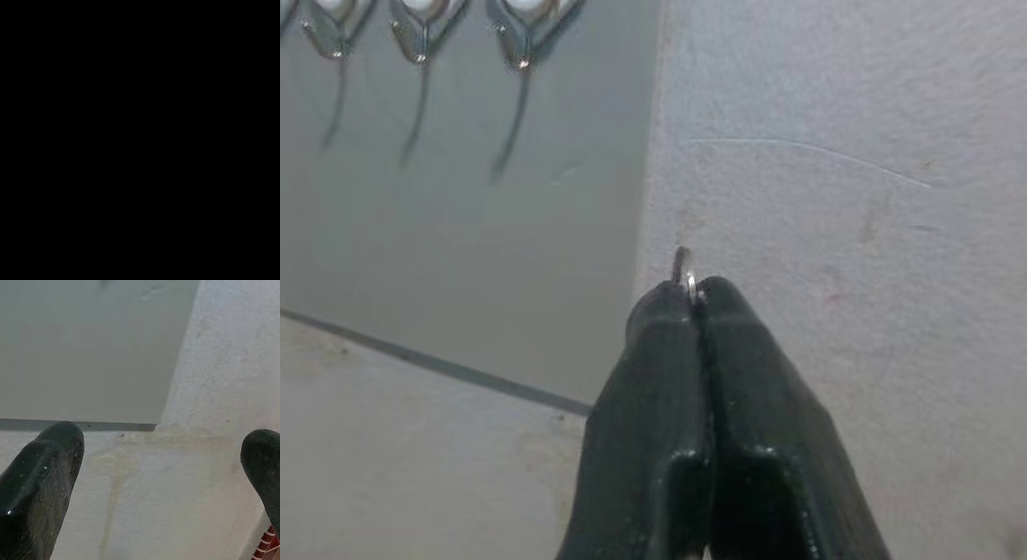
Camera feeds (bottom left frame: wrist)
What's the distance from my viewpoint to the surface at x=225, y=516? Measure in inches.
That's 16.2 inches.
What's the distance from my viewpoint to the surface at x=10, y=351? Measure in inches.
That's 6.7 inches.
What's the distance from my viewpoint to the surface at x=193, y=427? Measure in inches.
That's 11.4 inches.
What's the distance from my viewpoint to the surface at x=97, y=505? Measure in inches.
That's 10.9 inches.
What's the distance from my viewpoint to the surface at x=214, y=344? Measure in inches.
That's 9.8 inches.
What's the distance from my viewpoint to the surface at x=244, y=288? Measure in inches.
That's 9.3 inches.
